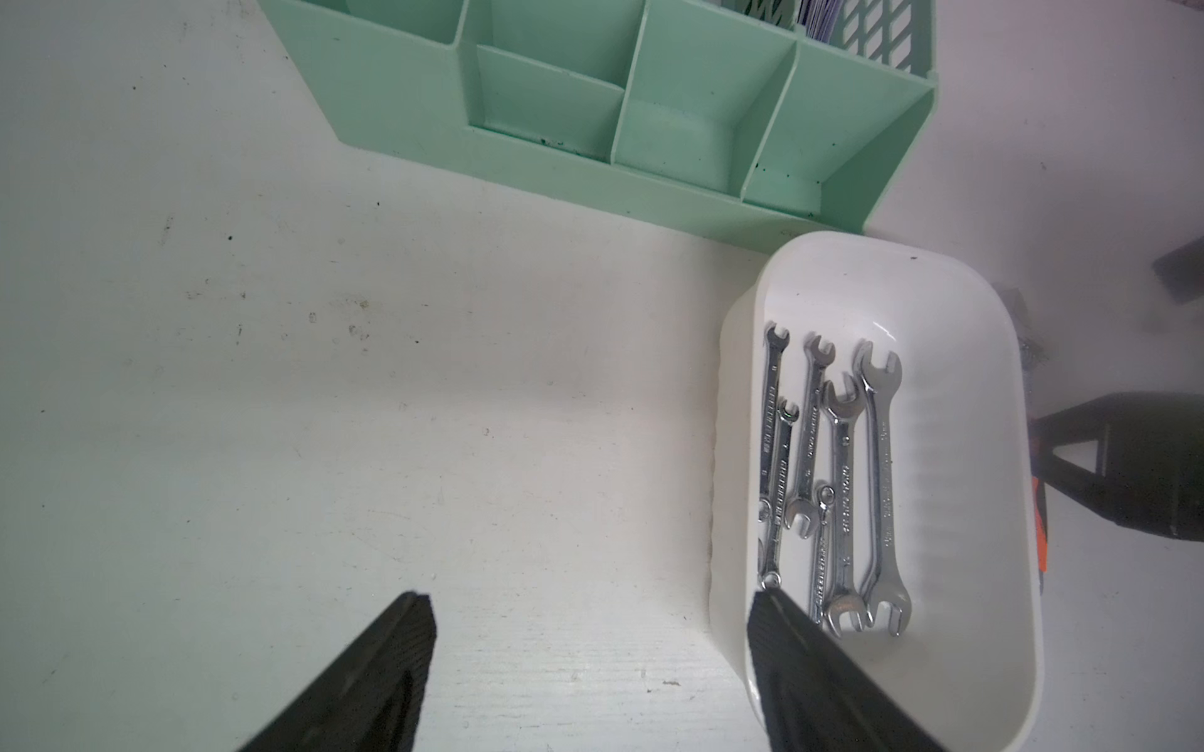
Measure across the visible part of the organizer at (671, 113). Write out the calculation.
Physical size ≈ 33.4 cm
Edge pixels: (331, 125), (922, 125)
Apparent size = 922 - 331 = 591 px
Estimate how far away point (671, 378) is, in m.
0.269
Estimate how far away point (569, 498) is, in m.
0.247
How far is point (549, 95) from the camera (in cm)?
23.6
